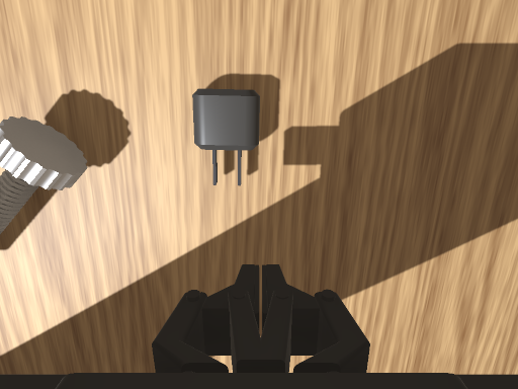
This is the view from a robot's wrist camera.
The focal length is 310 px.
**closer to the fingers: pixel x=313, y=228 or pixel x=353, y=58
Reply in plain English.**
Pixel x=313, y=228 sits closer.

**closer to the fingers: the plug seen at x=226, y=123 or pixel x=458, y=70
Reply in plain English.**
The plug seen at x=226, y=123 sits closer.

